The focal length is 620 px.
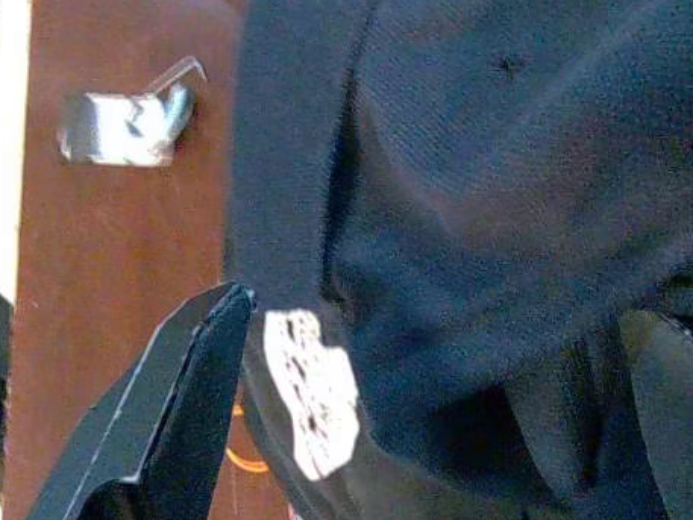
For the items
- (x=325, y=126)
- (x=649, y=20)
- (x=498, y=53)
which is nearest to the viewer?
(x=649, y=20)

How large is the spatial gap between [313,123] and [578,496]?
3.62 inches

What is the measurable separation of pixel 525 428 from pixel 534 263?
1.64 inches

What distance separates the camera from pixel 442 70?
0.342 ft

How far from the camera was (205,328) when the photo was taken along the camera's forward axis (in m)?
0.090

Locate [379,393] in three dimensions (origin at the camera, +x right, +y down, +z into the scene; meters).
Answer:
(0.007, 0.026, 0.121)

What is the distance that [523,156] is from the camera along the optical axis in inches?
3.25

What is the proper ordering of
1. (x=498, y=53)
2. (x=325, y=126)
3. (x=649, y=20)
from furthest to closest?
1. (x=325, y=126)
2. (x=498, y=53)
3. (x=649, y=20)

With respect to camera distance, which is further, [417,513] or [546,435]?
[417,513]

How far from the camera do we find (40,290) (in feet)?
1.645

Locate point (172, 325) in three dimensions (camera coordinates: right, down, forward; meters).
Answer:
(-0.025, 0.009, 0.092)

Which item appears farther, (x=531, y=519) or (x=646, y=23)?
(x=531, y=519)

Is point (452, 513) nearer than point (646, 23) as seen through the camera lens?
No

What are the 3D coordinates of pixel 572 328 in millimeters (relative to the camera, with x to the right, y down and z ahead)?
(36, 11, 97)

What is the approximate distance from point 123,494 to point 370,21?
9.2 centimetres

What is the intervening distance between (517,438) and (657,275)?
0.057m

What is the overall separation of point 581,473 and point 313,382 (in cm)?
9.8

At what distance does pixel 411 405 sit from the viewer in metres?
0.117

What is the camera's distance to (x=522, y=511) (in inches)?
5.79

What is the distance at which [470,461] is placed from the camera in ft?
0.421

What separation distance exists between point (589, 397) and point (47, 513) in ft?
0.290

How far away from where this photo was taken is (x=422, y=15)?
0.367ft

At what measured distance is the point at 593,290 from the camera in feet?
0.307
